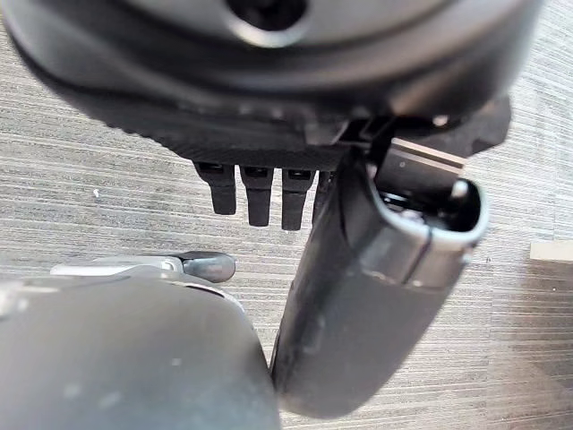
Tell me how far into the scene the surface at (359, 46) sits, measured from the camera. (in inches)
1.6 inches
Could you tell me how far apart the surface at (359, 46) and the surface at (86, 175) really are, in inches?
28.0 inches
So how far away from us is the surface at (273, 366) in this picture, in inches?
3.8 inches
What's the range from the camera to the surface at (464, 335), in inches?
30.7 inches
What's the depth of the surface at (484, 335) in this frame, in inches?
31.3 inches
what depth is the surface at (311, 279) at
(in inches)
2.5 inches
